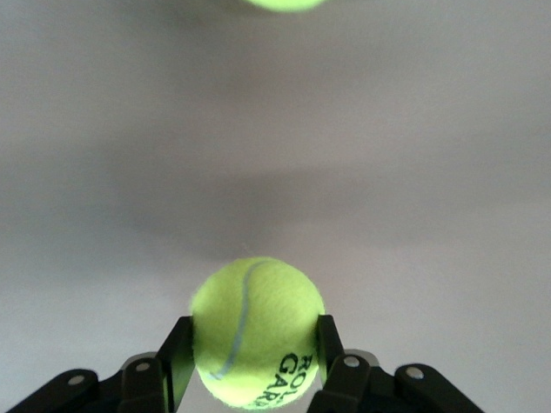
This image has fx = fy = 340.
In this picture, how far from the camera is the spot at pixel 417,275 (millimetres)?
I'd estimate 277 mm.
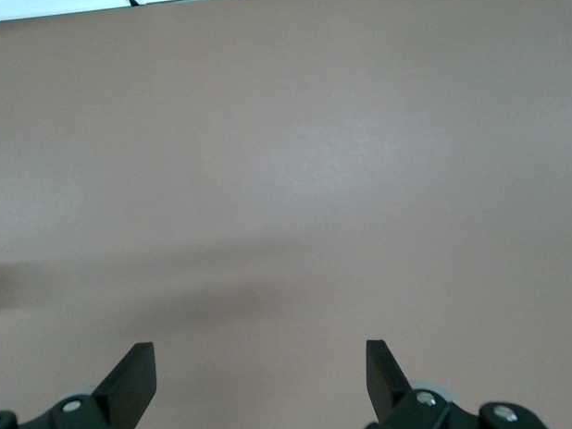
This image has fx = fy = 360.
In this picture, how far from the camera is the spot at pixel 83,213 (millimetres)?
I'd estimate 596 mm.
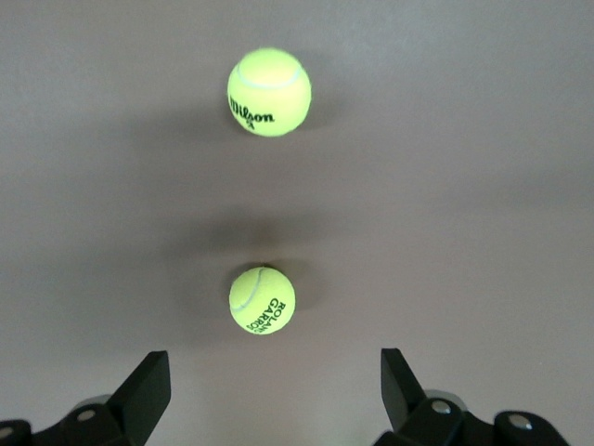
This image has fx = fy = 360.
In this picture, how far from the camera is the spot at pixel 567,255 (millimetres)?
I'd estimate 386 mm.
